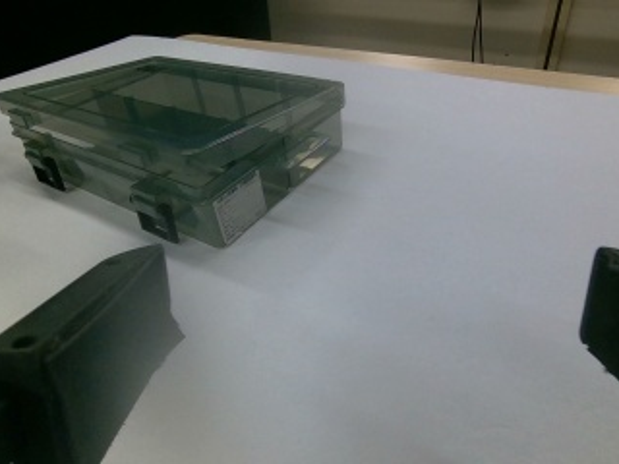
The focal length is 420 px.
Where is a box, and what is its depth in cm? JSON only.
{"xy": [190, 140], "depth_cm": 20.1}
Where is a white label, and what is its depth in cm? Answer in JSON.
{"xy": [240, 207], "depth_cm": 22.7}
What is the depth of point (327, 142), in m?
0.284
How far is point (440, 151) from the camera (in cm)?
29.2
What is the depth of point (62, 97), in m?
0.306
